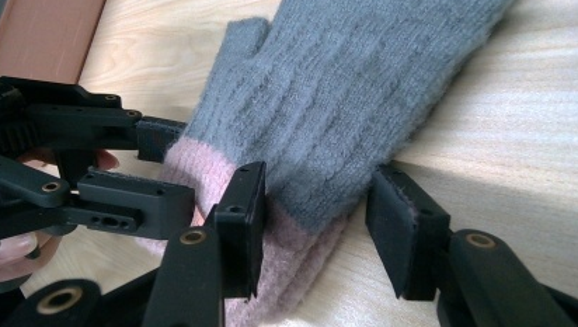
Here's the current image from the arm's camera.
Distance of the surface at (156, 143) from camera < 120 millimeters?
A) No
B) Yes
A) No
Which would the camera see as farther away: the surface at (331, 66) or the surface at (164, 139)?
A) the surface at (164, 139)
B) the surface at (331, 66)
A) the surface at (164, 139)
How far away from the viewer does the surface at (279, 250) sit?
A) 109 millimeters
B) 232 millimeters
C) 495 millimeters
A) 109 millimeters
